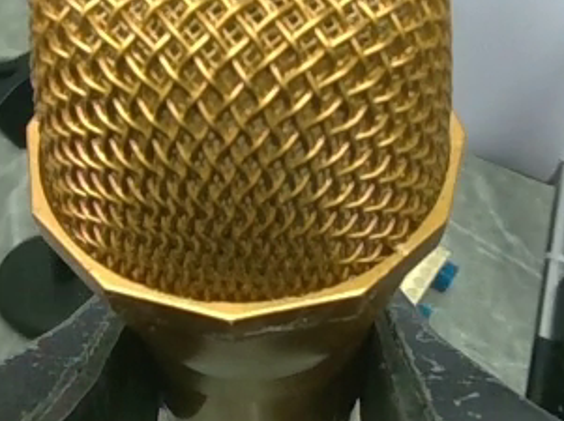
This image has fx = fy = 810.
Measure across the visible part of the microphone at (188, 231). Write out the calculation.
Physical size: about 4.8 cm
Edges: (44, 231), (441, 231)
Size in the image = 441 - 44 = 397 px
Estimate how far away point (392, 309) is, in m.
0.118
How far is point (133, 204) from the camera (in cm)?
8.8
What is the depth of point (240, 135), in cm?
8.2
